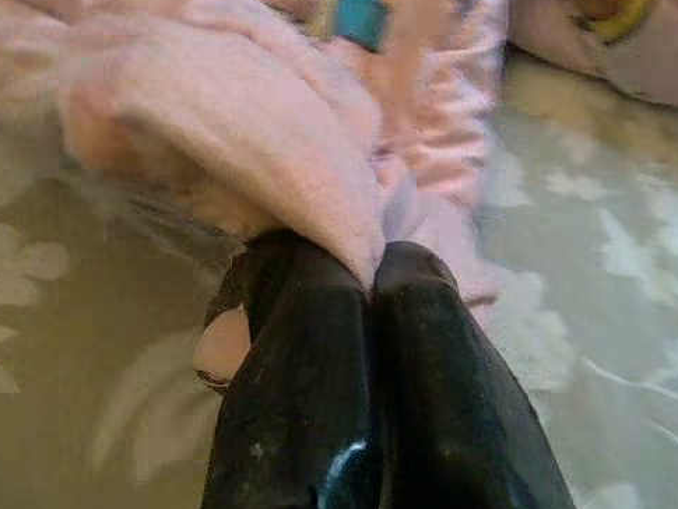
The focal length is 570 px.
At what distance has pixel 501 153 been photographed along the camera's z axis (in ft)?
1.077

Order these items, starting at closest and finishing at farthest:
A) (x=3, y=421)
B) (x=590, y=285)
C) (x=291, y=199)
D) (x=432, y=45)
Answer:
(x=291, y=199)
(x=3, y=421)
(x=432, y=45)
(x=590, y=285)

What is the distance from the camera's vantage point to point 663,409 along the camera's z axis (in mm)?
293

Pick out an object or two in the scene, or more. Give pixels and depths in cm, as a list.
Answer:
- grey floral bedsheet (607,362): 29.7 cm

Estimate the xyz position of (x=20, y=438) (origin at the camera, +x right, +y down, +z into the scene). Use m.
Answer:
(-0.140, 0.081, 0.244)

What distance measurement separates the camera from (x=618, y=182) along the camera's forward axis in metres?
0.337

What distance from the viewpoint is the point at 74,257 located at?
0.853ft

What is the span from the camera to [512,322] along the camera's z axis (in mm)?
295

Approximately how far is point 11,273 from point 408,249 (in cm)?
23.6

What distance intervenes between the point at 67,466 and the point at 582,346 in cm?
25.6

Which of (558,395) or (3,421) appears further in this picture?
(558,395)

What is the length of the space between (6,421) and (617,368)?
0.296 metres

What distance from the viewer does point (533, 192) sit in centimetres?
32.4

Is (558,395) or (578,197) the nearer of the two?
(558,395)

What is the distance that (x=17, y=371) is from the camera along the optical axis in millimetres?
246

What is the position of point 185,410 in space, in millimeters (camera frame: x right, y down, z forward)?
(-70, 70, 253)

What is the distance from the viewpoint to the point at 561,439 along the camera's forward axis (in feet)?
0.914

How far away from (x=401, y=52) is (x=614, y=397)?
20.5cm
